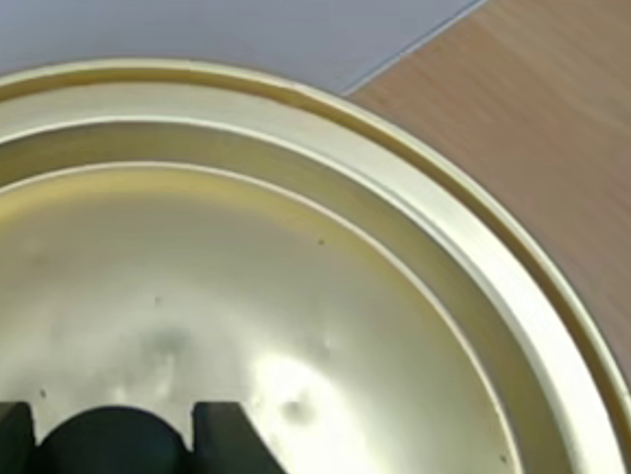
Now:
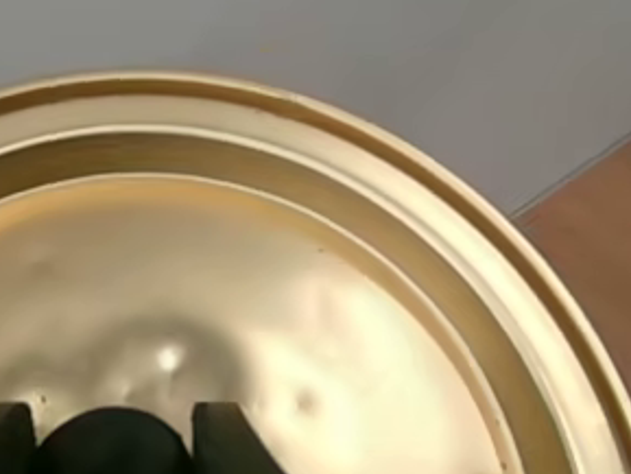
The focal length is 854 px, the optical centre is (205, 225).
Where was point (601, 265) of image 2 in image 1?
out of view
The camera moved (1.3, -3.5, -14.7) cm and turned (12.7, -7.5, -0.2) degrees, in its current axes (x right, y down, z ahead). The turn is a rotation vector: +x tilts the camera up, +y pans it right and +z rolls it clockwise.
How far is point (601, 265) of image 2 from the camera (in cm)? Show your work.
Match in image 1: out of view, so can't triangulate
Depth ≈ 46.8 cm
